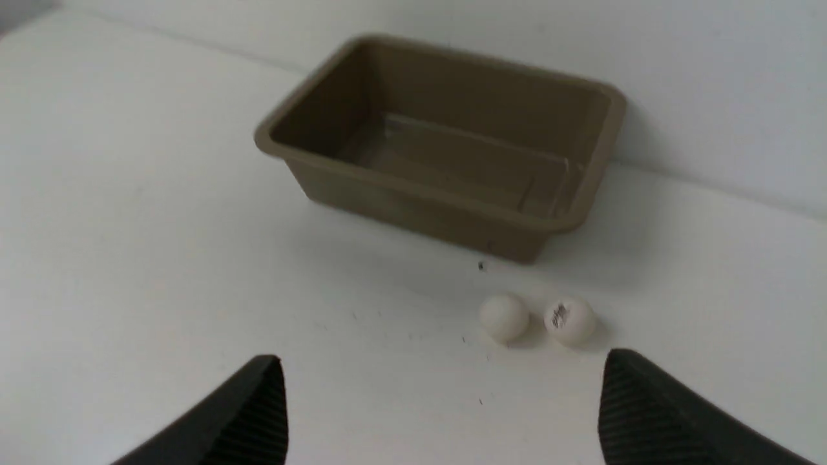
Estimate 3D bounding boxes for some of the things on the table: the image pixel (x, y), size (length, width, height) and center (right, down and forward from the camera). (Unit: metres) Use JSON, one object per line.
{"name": "white ball", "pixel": [570, 320], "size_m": [0.040, 0.029, 0.040], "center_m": [0.125, 0.078, 0.474]}
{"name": "white ball", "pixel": [504, 318], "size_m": [0.039, 0.030, 0.038], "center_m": [0.073, 0.075, 0.478]}

